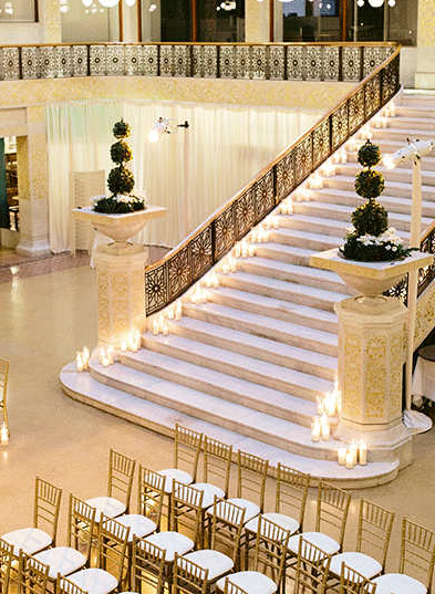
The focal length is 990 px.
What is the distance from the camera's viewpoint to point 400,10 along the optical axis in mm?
17581

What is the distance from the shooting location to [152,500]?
862cm

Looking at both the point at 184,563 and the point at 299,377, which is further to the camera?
the point at 299,377

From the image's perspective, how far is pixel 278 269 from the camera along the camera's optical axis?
12833 millimetres

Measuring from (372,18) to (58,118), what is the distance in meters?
6.35

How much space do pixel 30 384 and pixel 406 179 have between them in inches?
227

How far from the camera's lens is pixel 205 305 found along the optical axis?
1273cm

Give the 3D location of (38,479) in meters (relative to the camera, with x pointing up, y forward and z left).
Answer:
(-1.46, 7.94, 1.44)

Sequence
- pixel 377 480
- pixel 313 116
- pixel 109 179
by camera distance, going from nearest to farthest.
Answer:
pixel 377 480, pixel 109 179, pixel 313 116

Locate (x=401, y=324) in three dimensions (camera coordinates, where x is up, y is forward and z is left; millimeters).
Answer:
(-272, 9876, -1822)

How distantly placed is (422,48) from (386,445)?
954 centimetres

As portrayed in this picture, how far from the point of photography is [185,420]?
10838 millimetres

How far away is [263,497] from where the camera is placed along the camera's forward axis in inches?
346

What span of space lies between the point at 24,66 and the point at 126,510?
12.6 m

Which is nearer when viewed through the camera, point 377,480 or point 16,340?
point 377,480

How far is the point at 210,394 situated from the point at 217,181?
848 cm

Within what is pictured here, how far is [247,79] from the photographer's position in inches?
709

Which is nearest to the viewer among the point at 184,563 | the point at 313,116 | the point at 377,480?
the point at 184,563

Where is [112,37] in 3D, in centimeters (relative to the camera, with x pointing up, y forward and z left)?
(592, 2222, 239)

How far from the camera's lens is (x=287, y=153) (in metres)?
13.9

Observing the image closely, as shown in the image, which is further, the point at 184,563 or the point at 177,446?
the point at 177,446

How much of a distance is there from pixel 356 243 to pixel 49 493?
3680mm

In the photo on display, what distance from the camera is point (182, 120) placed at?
19167 millimetres
